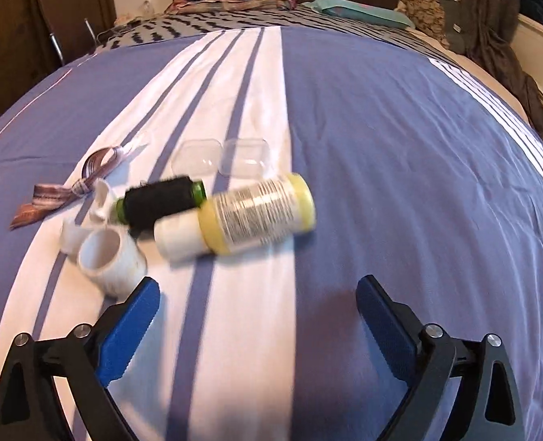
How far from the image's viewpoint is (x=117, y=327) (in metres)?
0.068

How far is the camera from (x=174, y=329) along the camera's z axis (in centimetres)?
10.4

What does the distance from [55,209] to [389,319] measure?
0.770ft

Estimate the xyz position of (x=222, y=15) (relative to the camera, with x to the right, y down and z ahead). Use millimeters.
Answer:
(-207, -937, 837)

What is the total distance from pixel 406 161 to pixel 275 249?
0.137 metres

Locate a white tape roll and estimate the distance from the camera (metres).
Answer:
(113,261), 0.101 metres

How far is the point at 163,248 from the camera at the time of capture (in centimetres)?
11.9

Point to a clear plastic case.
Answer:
(220, 158)

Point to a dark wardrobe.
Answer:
(14, 26)

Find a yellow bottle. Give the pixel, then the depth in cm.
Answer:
[256, 214], 11.7 cm

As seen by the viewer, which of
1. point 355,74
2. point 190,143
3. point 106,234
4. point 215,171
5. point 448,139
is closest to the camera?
point 106,234

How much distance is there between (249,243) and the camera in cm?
12.3

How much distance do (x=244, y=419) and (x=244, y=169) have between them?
150 mm

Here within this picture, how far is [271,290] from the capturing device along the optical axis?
118mm

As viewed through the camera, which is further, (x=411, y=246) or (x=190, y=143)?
(x=190, y=143)

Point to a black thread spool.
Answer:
(160, 202)

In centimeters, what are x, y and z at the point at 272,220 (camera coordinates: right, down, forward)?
(0.0, 0.0, 11.8)

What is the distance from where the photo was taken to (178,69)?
32.3 cm

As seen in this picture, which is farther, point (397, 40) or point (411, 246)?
point (397, 40)

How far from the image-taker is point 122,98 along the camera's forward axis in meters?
0.268

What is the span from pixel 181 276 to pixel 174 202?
4.0 centimetres

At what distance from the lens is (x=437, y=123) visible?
244 millimetres
